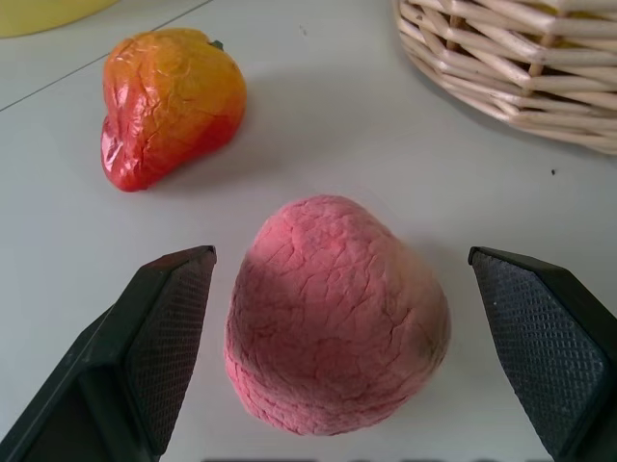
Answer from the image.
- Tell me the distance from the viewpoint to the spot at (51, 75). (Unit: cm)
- approximately 20.9 centimetres
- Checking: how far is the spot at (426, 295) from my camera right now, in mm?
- approximately 87 millimetres
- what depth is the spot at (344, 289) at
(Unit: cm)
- approximately 8.1 centimetres
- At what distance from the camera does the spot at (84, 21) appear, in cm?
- approximately 22.7 centimetres
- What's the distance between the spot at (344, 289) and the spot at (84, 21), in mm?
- approximately 248 millimetres
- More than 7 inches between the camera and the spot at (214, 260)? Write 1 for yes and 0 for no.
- 0
